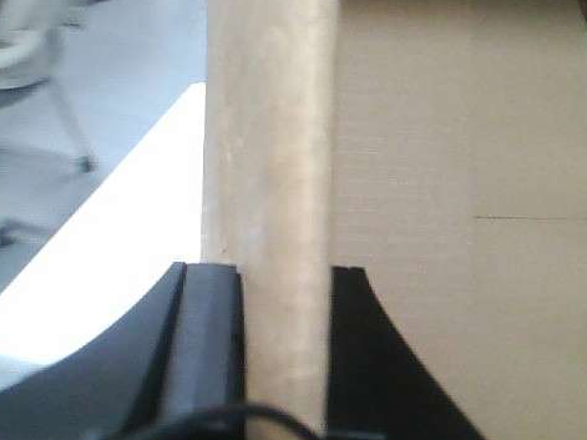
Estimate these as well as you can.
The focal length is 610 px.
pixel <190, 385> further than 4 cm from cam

yes

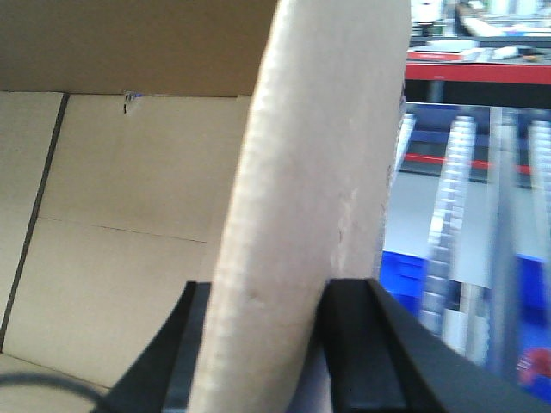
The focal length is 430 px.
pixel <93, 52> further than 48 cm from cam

no

